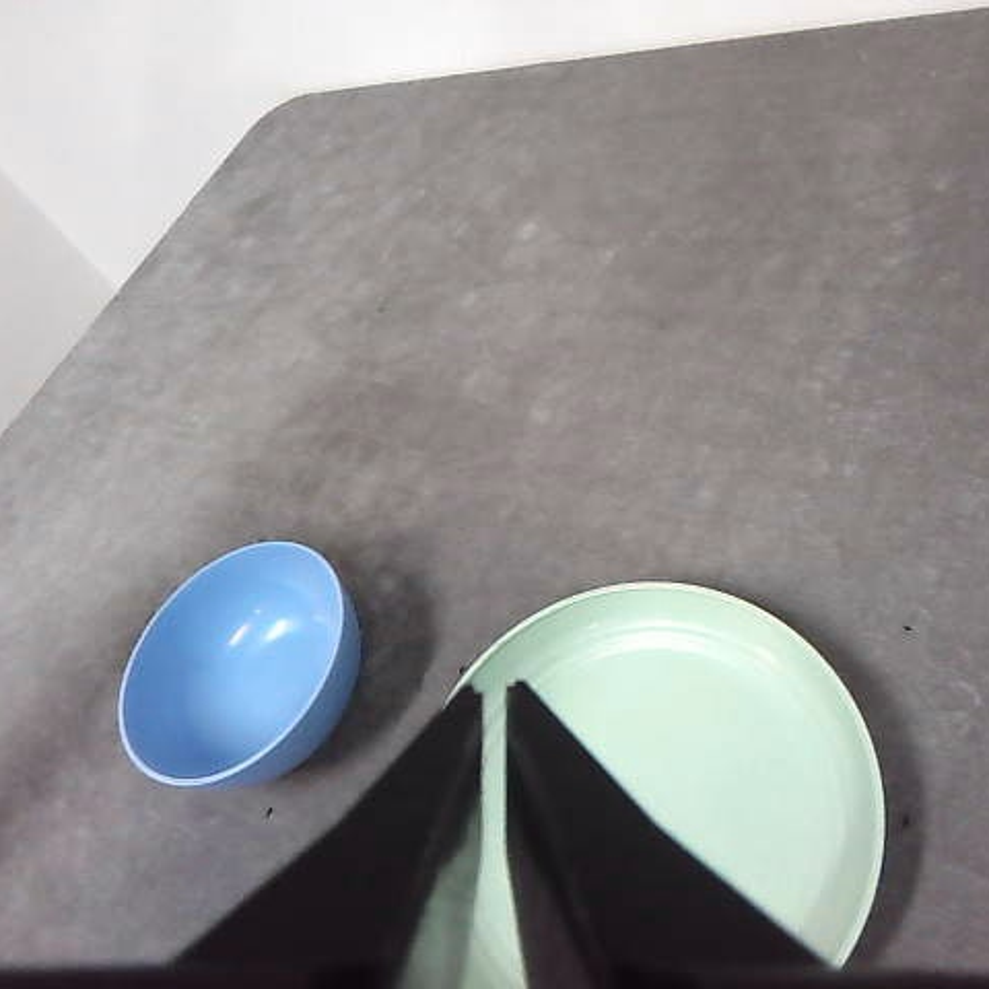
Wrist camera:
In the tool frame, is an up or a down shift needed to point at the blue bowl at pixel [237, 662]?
down
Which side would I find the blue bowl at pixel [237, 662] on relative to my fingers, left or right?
left
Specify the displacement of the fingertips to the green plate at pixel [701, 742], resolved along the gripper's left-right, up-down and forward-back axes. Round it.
right 4 inches / down 7 inches / forward 9 inches
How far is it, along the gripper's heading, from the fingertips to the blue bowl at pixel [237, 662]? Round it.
14 inches
